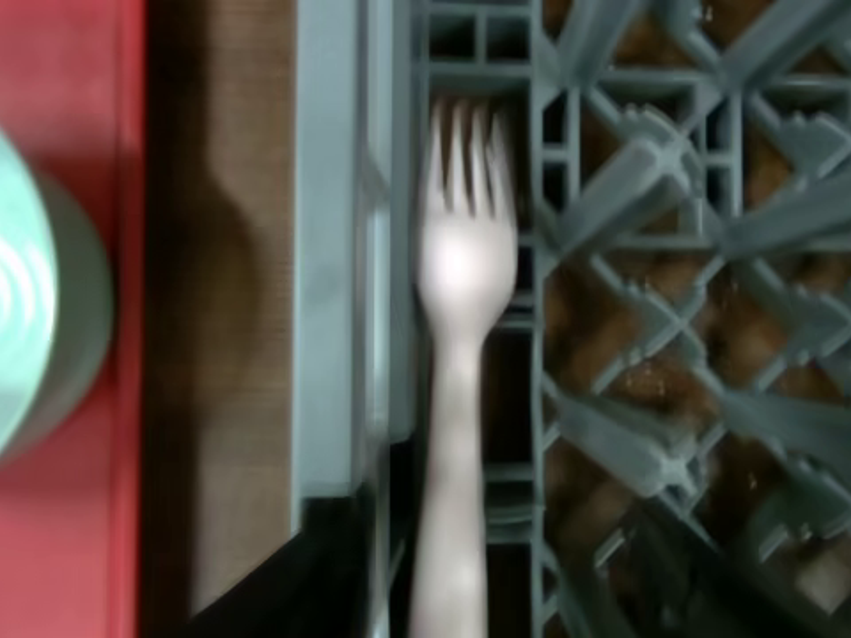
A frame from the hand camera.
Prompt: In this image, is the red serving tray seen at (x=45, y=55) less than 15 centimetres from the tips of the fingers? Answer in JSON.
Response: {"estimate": false}

